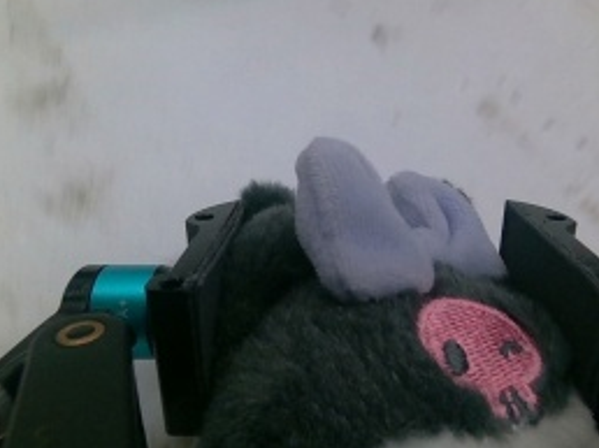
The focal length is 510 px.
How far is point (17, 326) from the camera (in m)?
0.115
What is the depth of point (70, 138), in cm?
14.3
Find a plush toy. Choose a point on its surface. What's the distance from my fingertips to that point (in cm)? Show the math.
Where the fingertips would meet: at (372, 268), depth ≈ 11.4 cm
Plush toy: at (395, 405), depth ≈ 6.6 cm
Ahead = object depth - fingertip depth = 6.6 - 11.4 = -4.8 cm
Right of the fingertips ≈ -0.1 cm
Down from the fingertips ≈ 1.5 cm
Distance = √(ahead² + right² + down²) = √((-4.8)² + (-0.1)² + 1.5²) = 5.0 cm
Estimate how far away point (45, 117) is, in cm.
14.5
